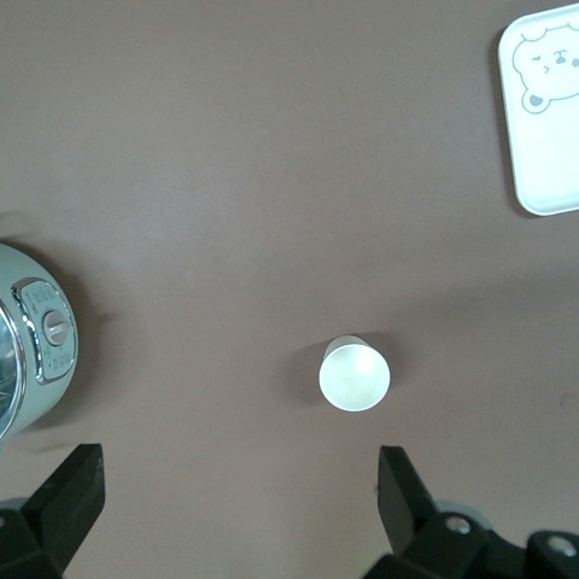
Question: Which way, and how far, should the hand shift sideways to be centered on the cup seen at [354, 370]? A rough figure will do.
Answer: right: 4 inches

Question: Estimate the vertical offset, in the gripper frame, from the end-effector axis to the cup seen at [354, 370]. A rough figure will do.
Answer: down: 2 inches

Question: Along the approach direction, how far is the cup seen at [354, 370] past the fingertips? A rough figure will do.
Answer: about 14 inches

